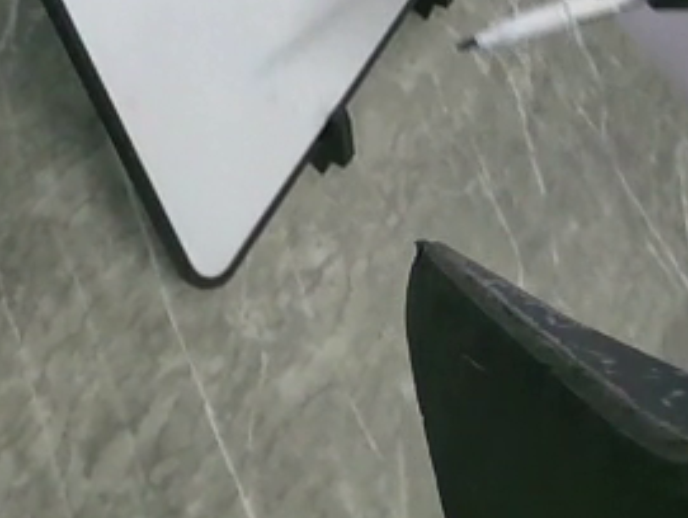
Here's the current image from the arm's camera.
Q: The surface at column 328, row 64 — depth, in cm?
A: That's 50.2 centimetres.
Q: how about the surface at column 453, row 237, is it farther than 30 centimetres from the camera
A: Yes.
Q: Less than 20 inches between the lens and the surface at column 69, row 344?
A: Yes.
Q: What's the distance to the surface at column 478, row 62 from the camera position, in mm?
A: It's 638 millimetres away.
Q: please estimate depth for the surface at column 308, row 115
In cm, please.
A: Roughly 48.9 centimetres from the viewpoint.
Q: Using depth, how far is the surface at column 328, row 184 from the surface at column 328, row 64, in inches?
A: Just about 2.5 inches.
